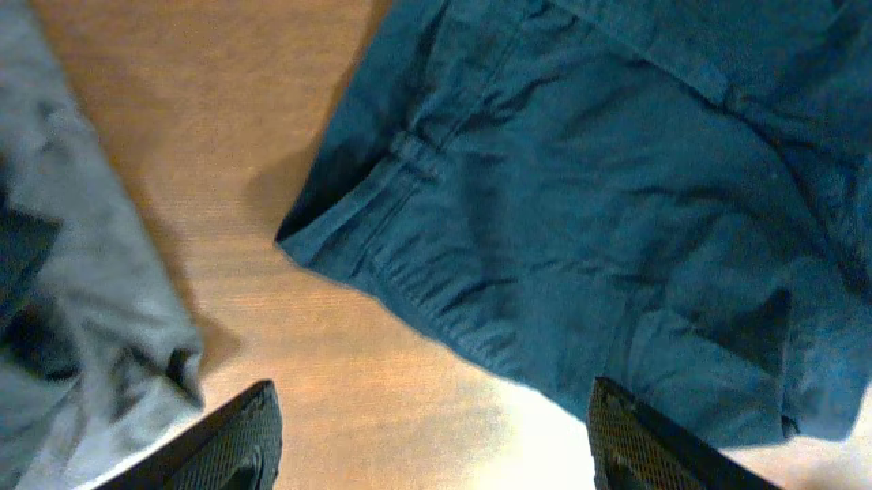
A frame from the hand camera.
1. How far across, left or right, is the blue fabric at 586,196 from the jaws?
right: 91 mm
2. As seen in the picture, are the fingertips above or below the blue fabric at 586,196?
below
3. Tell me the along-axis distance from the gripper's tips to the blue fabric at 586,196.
184 mm
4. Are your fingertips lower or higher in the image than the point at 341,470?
higher
